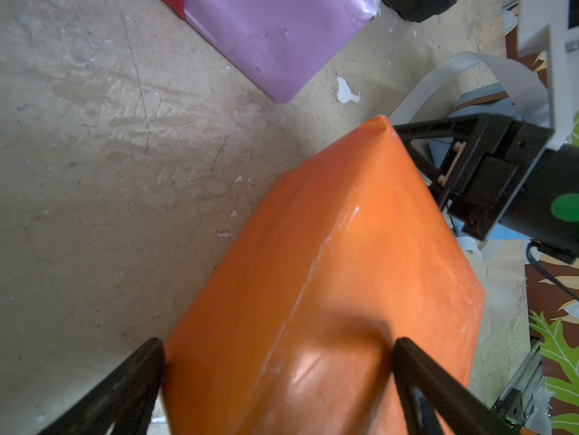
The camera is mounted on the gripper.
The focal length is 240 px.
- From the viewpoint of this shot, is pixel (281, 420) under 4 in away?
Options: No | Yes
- Yes
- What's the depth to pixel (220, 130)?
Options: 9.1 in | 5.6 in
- 5.6 in
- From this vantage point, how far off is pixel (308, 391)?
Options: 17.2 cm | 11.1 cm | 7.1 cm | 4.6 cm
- 7.1 cm
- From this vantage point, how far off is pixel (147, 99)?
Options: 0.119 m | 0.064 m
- 0.119 m
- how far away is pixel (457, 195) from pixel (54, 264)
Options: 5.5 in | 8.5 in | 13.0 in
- 8.5 in
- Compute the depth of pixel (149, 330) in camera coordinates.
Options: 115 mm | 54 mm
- 115 mm
